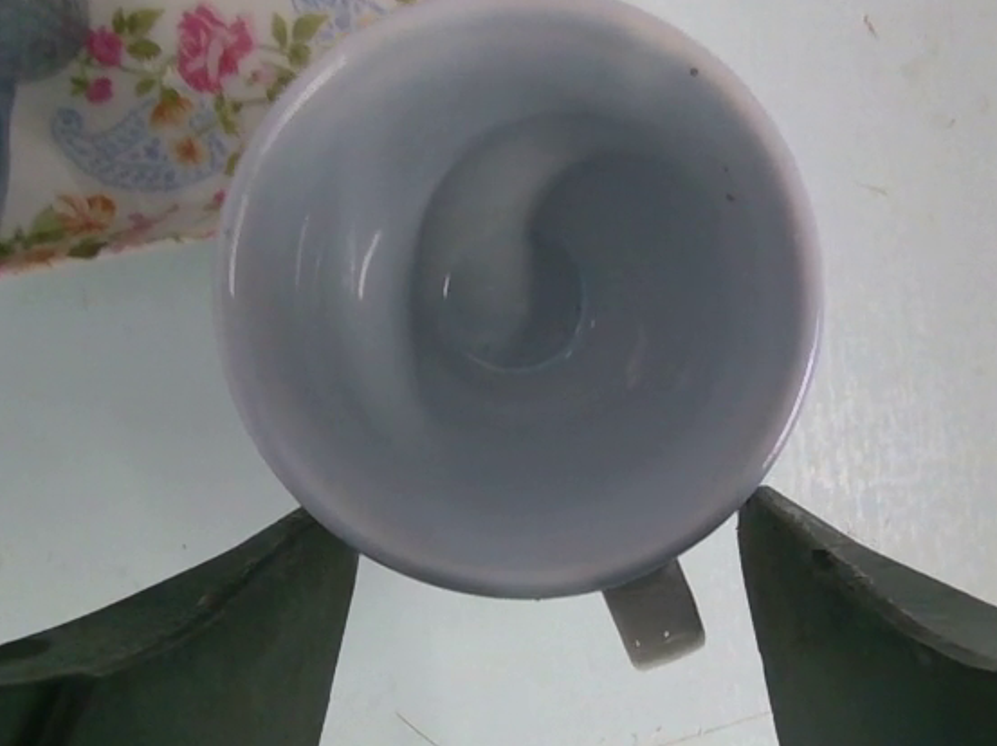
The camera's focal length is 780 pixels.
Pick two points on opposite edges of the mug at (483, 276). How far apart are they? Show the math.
Real size ≈ 8.6 cm
Endpoints: (235, 177), (799, 403)
Apparent size = √((799 − 235)² + (403 − 177)²) = 608 px
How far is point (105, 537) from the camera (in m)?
0.203
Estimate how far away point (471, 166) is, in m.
0.135
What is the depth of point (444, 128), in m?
0.124
